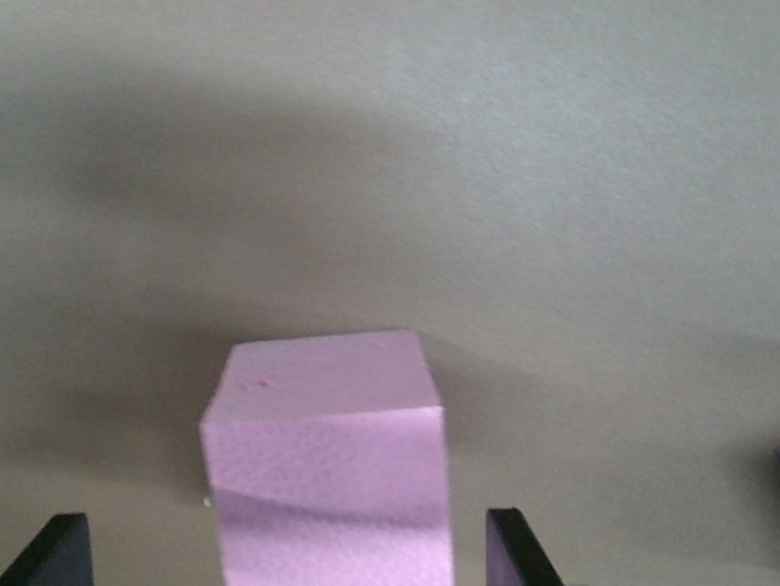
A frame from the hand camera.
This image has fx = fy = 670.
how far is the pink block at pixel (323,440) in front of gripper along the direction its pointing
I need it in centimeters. 0.7 cm
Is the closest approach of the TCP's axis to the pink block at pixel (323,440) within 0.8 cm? No
